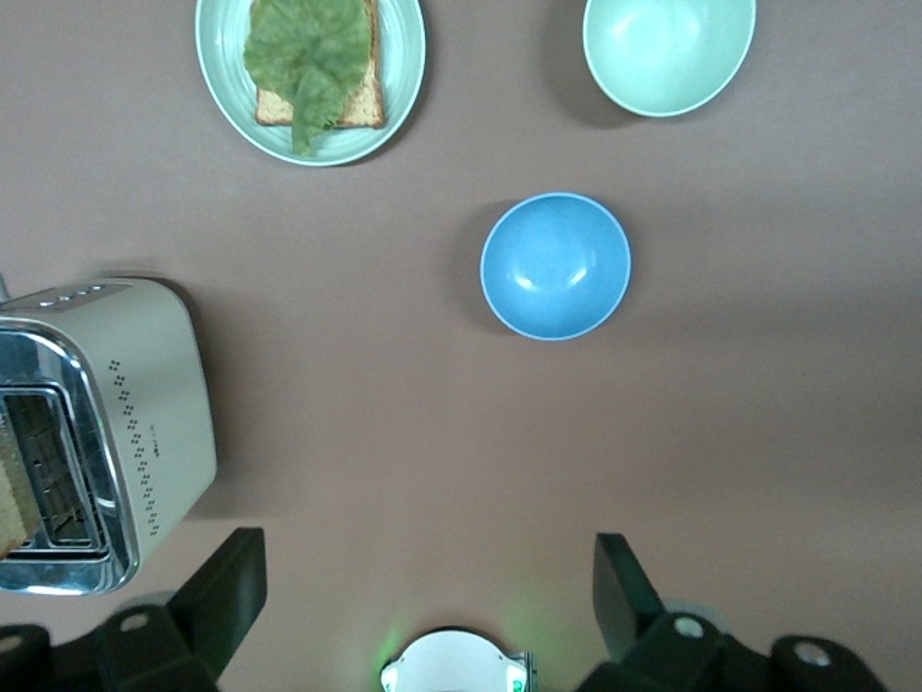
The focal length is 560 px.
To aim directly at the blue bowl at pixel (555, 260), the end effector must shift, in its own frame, up.
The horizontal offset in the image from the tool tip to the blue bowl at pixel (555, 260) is 9.7 centimeters to the right.
